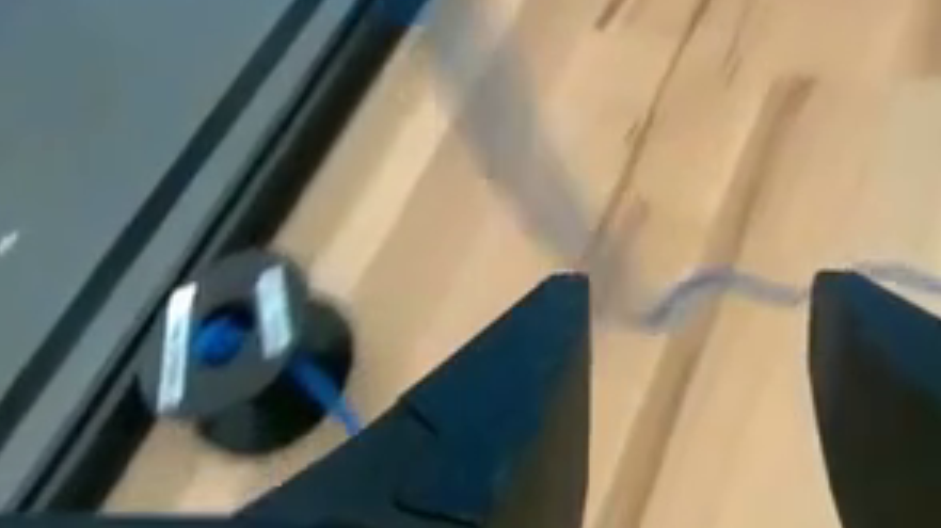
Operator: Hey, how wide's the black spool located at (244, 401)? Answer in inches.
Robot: 2.9 inches
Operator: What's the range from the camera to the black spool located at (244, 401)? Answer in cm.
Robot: 34.7 centimetres
